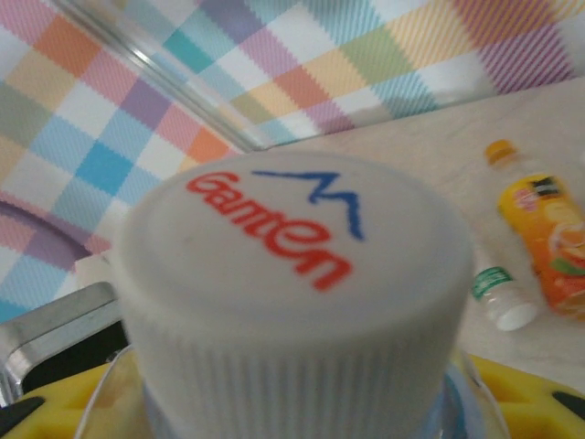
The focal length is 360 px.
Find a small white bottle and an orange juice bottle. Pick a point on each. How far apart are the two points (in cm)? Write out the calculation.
Small white bottle: at (510, 310), depth ≈ 31.7 cm
Orange juice bottle: at (537, 205), depth ≈ 33.1 cm
Gap in the image plane ≈ 10.0 cm
Depth gap = 33.1 − 31.7 = 1.4 cm
Distance = √(gap in the image plane² + depth gap²) = √(10.0² + 1.4²) = 10.1 cm
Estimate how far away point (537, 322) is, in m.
0.337
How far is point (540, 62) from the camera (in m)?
0.444
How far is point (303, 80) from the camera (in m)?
0.655
